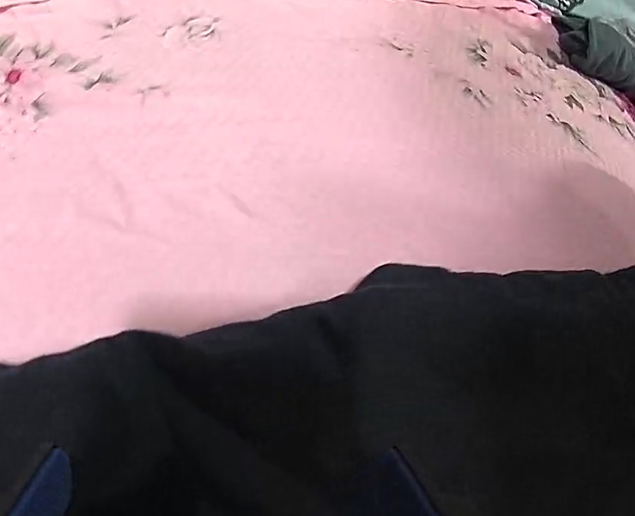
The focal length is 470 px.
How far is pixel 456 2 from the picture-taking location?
50.5 centimetres

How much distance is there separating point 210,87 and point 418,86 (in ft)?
0.550

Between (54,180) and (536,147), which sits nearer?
(54,180)

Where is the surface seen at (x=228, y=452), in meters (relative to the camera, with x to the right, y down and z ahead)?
(-0.028, 0.064, 0.142)

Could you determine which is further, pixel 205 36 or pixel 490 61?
pixel 490 61

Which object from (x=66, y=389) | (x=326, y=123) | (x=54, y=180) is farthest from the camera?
(x=326, y=123)

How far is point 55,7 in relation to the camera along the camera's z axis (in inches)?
13.61

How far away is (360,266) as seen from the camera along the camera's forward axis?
23.7 cm

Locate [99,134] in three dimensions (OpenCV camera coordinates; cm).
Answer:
(-12.9, -8.0, 25.8)

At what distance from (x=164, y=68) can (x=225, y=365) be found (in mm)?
245

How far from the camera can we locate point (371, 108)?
0.325 metres

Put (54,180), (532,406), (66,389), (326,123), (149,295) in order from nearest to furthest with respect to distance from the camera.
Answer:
(66,389), (532,406), (149,295), (54,180), (326,123)

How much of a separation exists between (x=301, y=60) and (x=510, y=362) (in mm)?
271

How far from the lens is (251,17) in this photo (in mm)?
376

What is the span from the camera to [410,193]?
10.97 inches

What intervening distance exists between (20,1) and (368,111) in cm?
34.6

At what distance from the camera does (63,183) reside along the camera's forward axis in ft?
0.756

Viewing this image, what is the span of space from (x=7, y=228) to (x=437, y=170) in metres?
0.260

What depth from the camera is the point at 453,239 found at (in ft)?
0.866

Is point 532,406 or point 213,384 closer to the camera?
point 213,384

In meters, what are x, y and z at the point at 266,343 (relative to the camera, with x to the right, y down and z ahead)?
(-0.019, 0.032, 0.172)

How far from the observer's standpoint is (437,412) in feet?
0.549

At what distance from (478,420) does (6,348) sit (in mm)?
202
